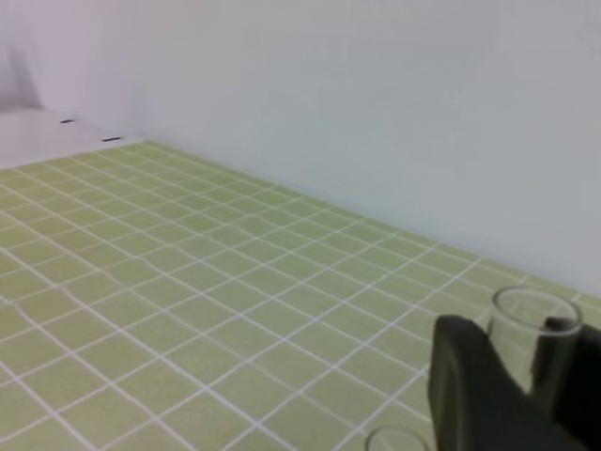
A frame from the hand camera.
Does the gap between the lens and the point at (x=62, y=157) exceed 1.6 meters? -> No
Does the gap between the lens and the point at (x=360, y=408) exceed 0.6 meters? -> No
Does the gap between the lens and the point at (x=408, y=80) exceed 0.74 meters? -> No
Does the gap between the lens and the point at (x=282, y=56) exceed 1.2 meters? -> No
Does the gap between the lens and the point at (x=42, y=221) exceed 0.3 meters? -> Yes
